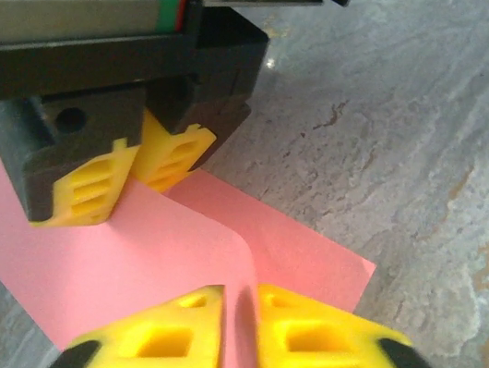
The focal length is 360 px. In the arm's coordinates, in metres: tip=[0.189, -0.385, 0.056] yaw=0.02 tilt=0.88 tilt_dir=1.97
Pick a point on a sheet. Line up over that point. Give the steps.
Sheet: at (117, 251)
Spot straight below the gripper: (280, 303)
Error right in the picture ≈ -0.057 m
Error up in the picture ≈ 0.018 m
Picture right, in the arm's axes = (cos(yaw), sin(yaw)) = (cos(0.02), sin(0.02)) = (1.000, 0.020)
Picture up, in the arm's axes = (-sin(yaw), cos(yaw)) = (-0.020, 1.000)
Move = error right × picture right + error up × picture up = -0.057 × (1.000, 0.020) + 0.018 × (-0.020, 1.000) = (-0.057, 0.017) m
Goal = tip + move = (0.189, -0.385) + (-0.057, 0.017) = (0.132, -0.368) m
Distance to move = √((-0.057)² + 0.017²) = 0.059 m
Lined up before the move (within 0.02 m)? 0.059 ≥ 0.02, so no
